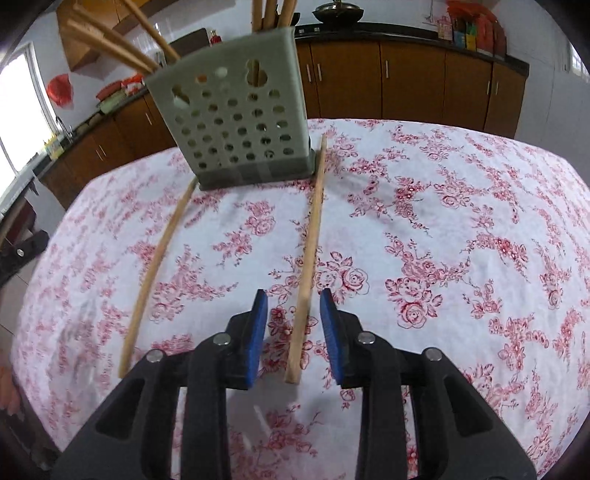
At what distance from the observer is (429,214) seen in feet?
0.537

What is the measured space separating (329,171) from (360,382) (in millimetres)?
193

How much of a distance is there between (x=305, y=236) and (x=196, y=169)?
0.141m

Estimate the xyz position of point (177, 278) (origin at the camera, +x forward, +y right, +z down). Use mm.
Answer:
(165, -94, 31)

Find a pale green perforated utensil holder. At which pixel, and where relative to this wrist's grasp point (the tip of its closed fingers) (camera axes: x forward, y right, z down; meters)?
[236,122], offset (0.042, -0.051, -0.138)

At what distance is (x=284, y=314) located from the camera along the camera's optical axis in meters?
0.135

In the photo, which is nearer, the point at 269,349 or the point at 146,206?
the point at 269,349

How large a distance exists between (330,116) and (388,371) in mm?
1404

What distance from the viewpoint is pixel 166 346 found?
0.129 meters

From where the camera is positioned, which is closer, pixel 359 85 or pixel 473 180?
pixel 473 180

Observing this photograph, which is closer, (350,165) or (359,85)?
(350,165)

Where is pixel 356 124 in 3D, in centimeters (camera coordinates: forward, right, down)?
(27.8, 8.8, -16.2)

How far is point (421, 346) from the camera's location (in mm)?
105

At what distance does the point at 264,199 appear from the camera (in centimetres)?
20.4

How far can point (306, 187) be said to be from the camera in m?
0.207

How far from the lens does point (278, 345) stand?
12.3cm

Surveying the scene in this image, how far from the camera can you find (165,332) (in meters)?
0.136

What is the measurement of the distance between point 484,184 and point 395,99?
122.6 cm
